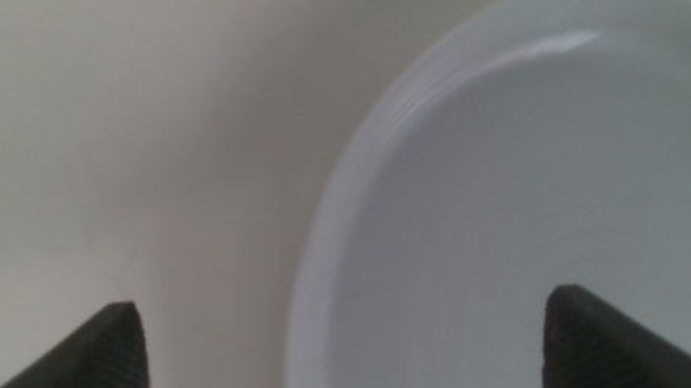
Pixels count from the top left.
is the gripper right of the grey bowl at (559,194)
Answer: no
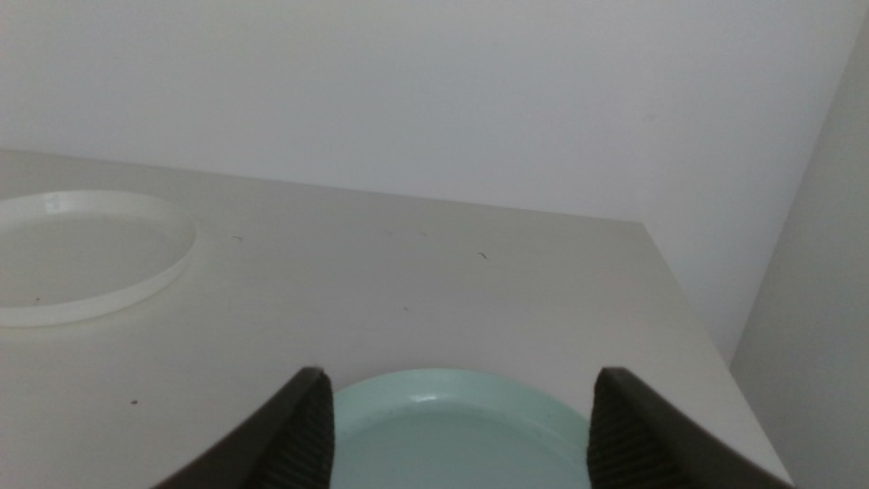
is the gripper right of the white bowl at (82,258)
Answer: yes
